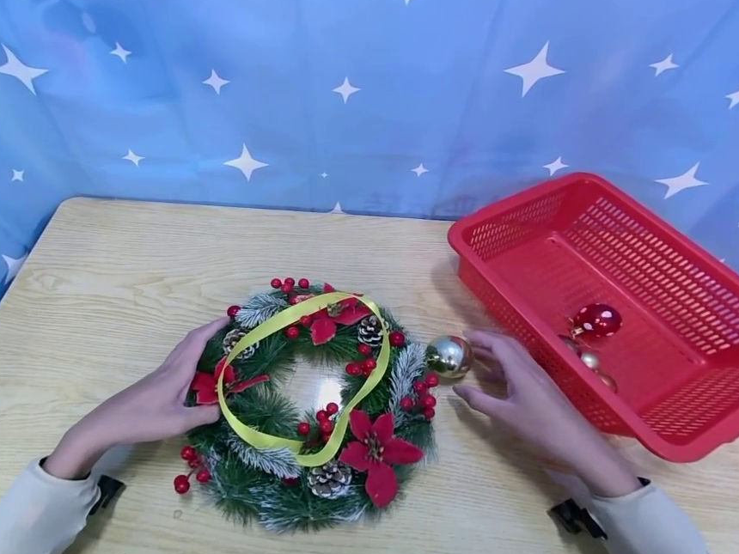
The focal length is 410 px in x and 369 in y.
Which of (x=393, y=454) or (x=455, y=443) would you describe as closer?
(x=393, y=454)

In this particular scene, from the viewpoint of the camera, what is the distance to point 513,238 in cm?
62.6

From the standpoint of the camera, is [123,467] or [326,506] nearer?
[326,506]

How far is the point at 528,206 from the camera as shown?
58.9 centimetres

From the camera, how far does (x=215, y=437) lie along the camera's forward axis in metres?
0.392

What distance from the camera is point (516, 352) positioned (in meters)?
0.463

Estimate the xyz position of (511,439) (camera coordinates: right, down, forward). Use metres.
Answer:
(0.160, 0.206, 0.488)

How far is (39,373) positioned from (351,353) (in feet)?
1.274

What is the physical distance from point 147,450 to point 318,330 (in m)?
0.245

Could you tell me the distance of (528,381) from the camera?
1.433 feet

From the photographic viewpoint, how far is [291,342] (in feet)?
1.639

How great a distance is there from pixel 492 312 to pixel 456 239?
0.136m

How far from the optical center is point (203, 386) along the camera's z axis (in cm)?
41.2

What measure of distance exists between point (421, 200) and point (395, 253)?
10.2 centimetres

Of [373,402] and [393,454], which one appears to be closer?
[393,454]

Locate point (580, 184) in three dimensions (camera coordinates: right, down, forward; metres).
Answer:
(0.294, -0.145, 0.614)

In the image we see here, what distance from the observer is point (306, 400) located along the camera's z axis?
19.11 inches

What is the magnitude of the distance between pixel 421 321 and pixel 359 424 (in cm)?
20.3

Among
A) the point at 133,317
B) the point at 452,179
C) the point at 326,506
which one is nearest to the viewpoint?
the point at 326,506

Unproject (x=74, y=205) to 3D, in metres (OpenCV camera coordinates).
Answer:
(-0.485, -0.132, 0.615)

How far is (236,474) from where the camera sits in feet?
1.263

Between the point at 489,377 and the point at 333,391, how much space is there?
7.73 inches

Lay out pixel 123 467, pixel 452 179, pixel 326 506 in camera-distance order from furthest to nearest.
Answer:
pixel 452 179
pixel 123 467
pixel 326 506
